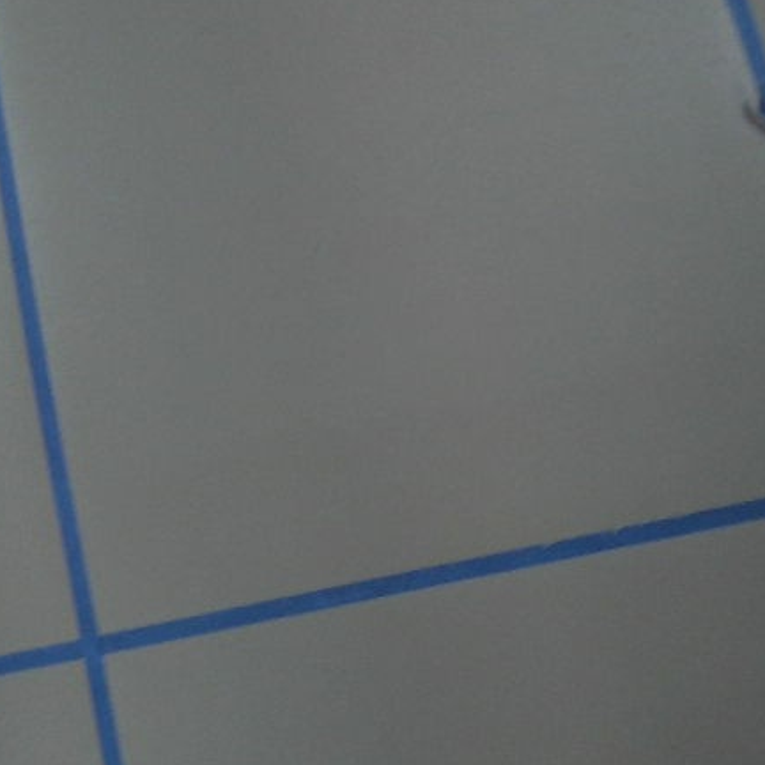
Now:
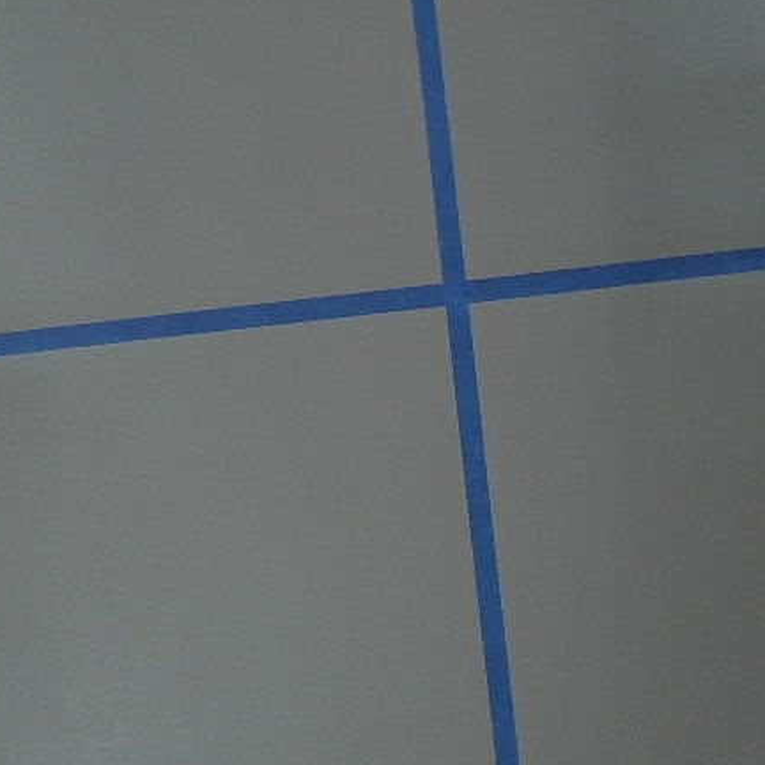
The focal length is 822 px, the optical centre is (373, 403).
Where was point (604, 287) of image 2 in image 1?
[214, 631]
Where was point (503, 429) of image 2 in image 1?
[138, 764]
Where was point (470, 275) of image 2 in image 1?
[102, 631]
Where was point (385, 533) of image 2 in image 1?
out of view
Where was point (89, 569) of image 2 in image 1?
out of view
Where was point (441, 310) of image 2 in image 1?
[81, 662]
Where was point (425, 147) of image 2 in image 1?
[59, 523]
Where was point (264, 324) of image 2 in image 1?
out of view
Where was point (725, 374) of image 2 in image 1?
[322, 700]
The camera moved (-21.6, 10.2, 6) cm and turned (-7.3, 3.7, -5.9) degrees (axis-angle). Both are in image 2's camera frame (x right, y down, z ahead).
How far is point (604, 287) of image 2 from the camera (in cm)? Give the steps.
In image 1: (214, 631)
Lens distortion: small
With the camera's turn undone = (214, 631) rotated by (7.3, -3.7, 5.9) degrees = (146, 504)
Shift in x = 146 - 604 = -458 px
Pixels from centre = 146 - 373 = -227 px
Depth = (focal length · move right - pixels from centre · move ahead) / shift = (822 · (-21.6) - (-227) · 6) / (-458) = (-17755.2 - (-1362)) / (-458) = -16393.2 / (-458) = 35.8 cm
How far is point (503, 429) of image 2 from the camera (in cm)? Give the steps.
In image 1: (138, 764)
Lens distortion: small
With the camera's turn undone = (138, 764) rotated by (7.3, -3.7, 5.9) degrees = (61, 624)
Shift in x = 61 - 503 = -442 px
Pixels from centre = 61 - 373 = -312 px
Depth = (focal length · move right - pixels from centre · move ahead) / shift = (822 · (-21.6) - (-312) · 6) / (-442) = (-17755.2 - (-1872)) / (-442) = -15883.2 / (-442) = 35.9 cm
